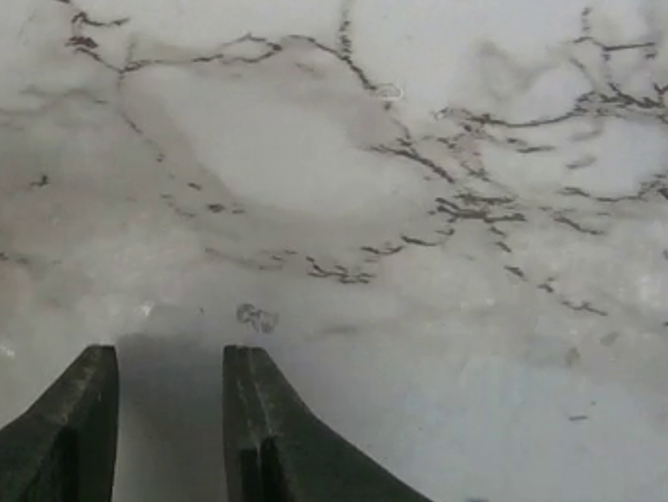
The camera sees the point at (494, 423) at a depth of 15 cm.
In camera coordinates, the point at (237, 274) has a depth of 15 cm.
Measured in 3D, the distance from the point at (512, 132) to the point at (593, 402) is 5 cm.
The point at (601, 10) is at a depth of 15 cm.
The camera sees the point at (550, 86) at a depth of 15 cm.
